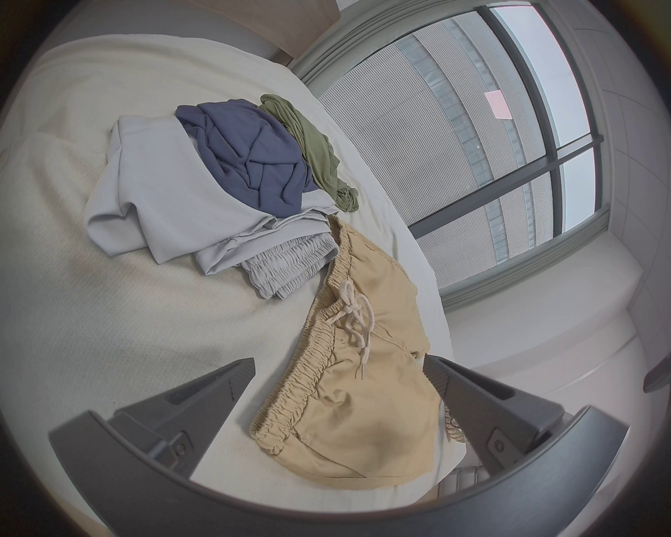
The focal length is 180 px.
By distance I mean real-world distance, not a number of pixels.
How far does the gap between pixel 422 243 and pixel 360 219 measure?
145.1 cm

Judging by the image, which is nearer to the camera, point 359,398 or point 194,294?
point 194,294

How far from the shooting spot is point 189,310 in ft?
0.356

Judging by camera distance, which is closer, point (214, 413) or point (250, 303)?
point (214, 413)

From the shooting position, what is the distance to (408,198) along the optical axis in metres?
1.463

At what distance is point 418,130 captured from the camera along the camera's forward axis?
1097 millimetres

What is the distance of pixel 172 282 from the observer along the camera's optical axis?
0.103 meters

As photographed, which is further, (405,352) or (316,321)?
(405,352)

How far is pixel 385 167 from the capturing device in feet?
4.410

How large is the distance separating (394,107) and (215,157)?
1503mm

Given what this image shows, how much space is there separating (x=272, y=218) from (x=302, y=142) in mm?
189

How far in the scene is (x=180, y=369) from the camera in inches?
3.43

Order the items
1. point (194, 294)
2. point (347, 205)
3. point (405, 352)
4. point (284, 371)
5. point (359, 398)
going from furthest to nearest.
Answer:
point (347, 205), point (405, 352), point (359, 398), point (284, 371), point (194, 294)

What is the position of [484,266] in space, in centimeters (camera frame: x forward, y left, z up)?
(165.0, -164.3, 3.0)

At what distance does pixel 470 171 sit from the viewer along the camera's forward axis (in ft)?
3.800

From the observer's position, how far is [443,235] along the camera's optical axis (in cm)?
157.1

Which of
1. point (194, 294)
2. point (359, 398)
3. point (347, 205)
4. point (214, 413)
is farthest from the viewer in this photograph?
point (347, 205)

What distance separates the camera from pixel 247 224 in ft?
0.512

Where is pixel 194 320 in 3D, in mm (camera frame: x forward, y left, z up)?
(109, 104, -38)

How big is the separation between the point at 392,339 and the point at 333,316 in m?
0.163

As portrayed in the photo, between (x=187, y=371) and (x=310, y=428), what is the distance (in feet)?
0.365

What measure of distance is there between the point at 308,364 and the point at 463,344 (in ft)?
7.168

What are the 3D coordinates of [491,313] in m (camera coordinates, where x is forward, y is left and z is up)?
(1.599, -1.728, -0.488)
